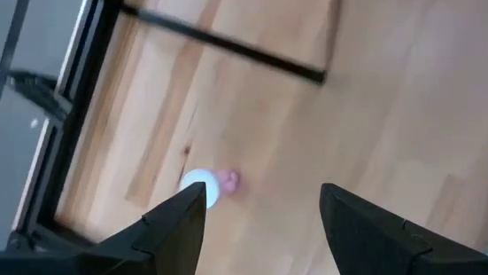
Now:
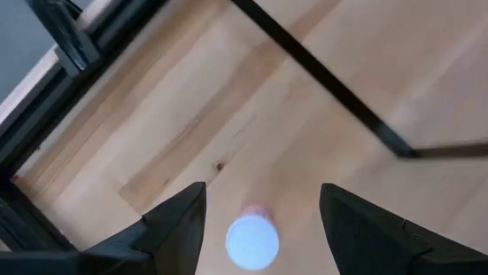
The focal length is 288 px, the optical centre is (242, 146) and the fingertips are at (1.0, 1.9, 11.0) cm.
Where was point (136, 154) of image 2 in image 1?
[127, 165]
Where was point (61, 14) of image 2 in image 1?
[41, 90]
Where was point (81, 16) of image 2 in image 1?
[55, 84]
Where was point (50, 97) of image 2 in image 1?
[54, 149]
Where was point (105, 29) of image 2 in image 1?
[71, 84]
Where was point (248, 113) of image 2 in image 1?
[192, 102]
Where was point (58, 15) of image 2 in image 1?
[38, 91]
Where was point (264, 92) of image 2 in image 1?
[198, 81]
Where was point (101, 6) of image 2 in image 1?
[63, 70]
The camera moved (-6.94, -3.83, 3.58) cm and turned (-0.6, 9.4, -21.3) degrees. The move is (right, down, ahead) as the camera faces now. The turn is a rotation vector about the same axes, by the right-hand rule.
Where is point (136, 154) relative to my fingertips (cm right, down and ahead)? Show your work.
Same point in image 1: (127, 165)
Lens distortion: small
Corrected for the turn = (127, 165) rotated by (0.6, -9.4, 21.3) degrees = (71, 108)
Shift in x = 71 − 136 = -65 px
Pixels from centre = 71 − 242 = -171 px
Depth = (focal length × move right − pixels from centre × move ahead) ÷ shift = (288 × (-6.94) − (-171) × 3.58) ÷ (-65) = (-1998.72 − (-612.18)) ÷ (-65) = -1386.54 ÷ (-65) = 21.3 cm
Right of the camera = (x − centre x) × depth ÷ focal length = (136 − 242) × 21.3 ÷ 288 = -7.8 cm
Down from the camera = (y − centre y) × depth ÷ focal length = (154 − 146) × 21.3 ÷ 288 = 0.6 cm
From the fingertips = (right, down, depth) − fingertips = (-7.8, 0.6, 21.3) − (1.0, 1.9, 11.0) = (-8.8, -1.3, 10.3) cm
Would closing now pinch that exact spot? no
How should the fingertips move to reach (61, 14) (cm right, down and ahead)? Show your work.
Same point in image 1: (41, 90)
Lens distortion: small
Corrected for the turn = (41, 90) rotated by (0.6, -9.4, 21.3) degrees = (3, -9)
Shift in x = 3 − 61 = -58 px
Pixels from centre = 3 − 242 = -239 px
Depth = (focal length × move right − pixels from centre × move ahead) ÷ shift = (288 × (-6.94) − (-239) × 3.58) ÷ (-58) = (-1998.72 − (-855.62)) ÷ (-58) = -1143.1 ÷ (-58) = 19.7 cm
Right of the camera ≈ -12.6 cm
Down from the camera ≈ -9.2 cm
From the fingertips = (right, down, depth) − fingertips = (-12.6, -9.2, 19.7) − (1.0, 1.9, 11.0) = (-13.6, -11.1, 8.7) cm
Would closing now pinch that exact spot? no
